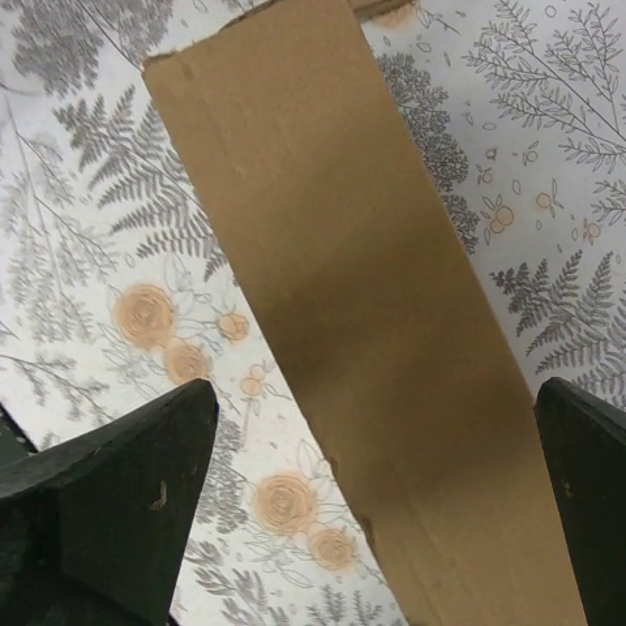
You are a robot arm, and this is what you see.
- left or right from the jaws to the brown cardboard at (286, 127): left
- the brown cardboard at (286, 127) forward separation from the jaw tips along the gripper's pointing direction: 5.7 centimetres
